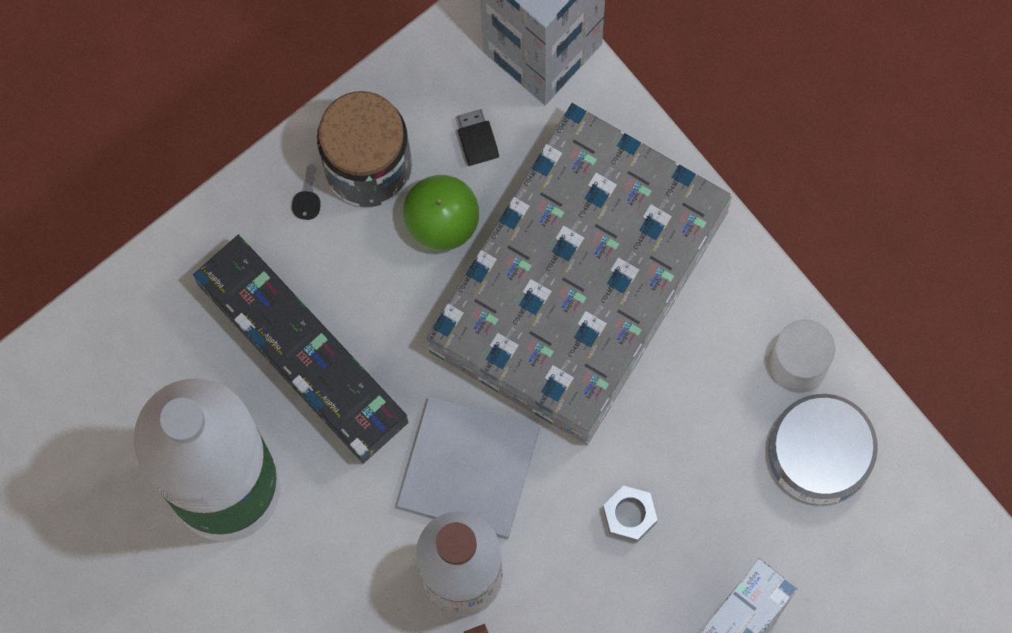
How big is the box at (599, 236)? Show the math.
Physical size ~ 23.0 cm
Endpoints: (504, 395), (652, 149)
Size in pixels = sqrt((652 - 504)**2 + (395 - 149)**2) = 287 px
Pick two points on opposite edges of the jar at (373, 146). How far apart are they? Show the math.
Physical size ~ 7.2 cm
Endpoints: (321, 159), (407, 138)
Size in pixels = sqrt((407 - 321)**2 + (159 - 138)**2) = 89 px
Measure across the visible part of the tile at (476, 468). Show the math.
Physical size ~ 9.2 cm
Endpoints: (413, 451), (523, 482)
Size in pixels = sqrt((523 - 413)**2 + (482 - 451)**2) = 114 px
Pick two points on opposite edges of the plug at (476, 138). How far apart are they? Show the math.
Physical size ~ 4.4 cm
Endpoints: (469, 112), (484, 162)
Size in pixels = sqrt((484 - 469)**2 + (162 - 112)**2) = 52 px
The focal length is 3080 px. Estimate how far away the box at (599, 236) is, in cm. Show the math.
Distance = focal length * physical size / size in pixels = 3080 * 23.0 / 287 = 246.8 cm
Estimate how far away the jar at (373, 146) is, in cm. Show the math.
Distance = focal length * physical size / size in pixels = 3080 * 7.2 / 89 = 249.2 cm
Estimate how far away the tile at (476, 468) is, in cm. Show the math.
Distance = focal length * physical size / size in pixels = 3080 * 9.2 / 114 = 248.6 cm
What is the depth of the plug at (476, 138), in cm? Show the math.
Distance = focal length * physical size / size in pixels = 3080 * 4.4 / 52 = 260.6 cm
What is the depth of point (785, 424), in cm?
244.2
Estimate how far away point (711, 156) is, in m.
3.389
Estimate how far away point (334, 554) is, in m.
2.460
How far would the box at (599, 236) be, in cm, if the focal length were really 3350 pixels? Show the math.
Distance = focal length * physical size / size in pixels = 3350 * 23.0 / 287 = 268.5 cm
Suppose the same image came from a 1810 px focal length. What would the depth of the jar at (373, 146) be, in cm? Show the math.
Distance = focal length * physical size / size in pixels = 1810 * 7.2 / 89 = 146.4 cm
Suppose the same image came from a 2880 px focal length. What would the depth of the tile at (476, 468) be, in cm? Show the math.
Distance = focal length * physical size / size in pixels = 2880 * 9.2 / 114 = 232.4 cm
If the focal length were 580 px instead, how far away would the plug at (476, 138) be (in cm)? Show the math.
Distance = focal length * physical size / size in pixels = 580 * 4.4 / 52 = 49.1 cm
